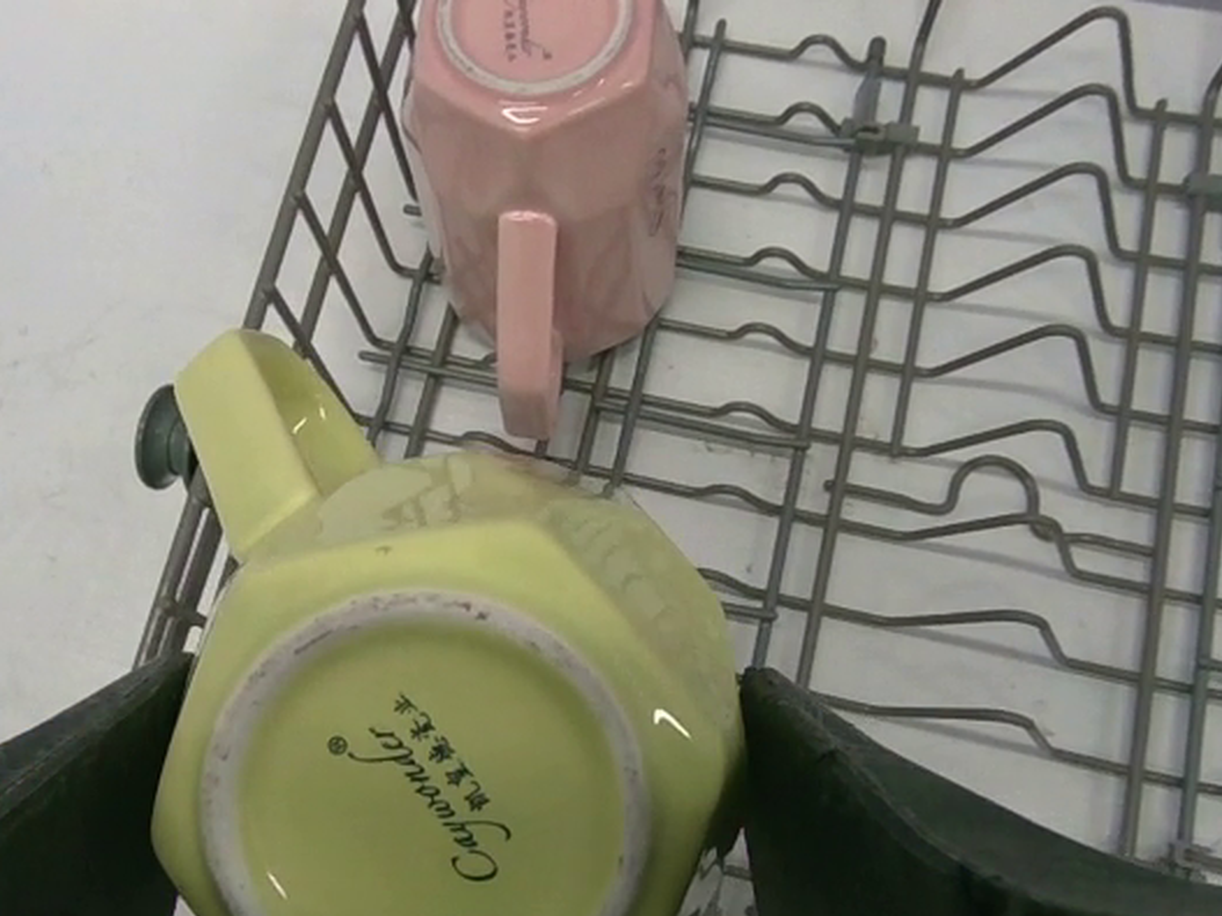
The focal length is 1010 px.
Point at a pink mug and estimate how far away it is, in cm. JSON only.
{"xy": [550, 86], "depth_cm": 23.7}
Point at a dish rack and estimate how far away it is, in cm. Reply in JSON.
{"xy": [1056, 474], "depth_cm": 32.6}
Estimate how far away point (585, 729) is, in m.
0.101
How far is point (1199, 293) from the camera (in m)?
0.336
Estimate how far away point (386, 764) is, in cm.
10.4
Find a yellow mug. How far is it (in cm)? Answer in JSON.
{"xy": [448, 824], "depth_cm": 10.4}
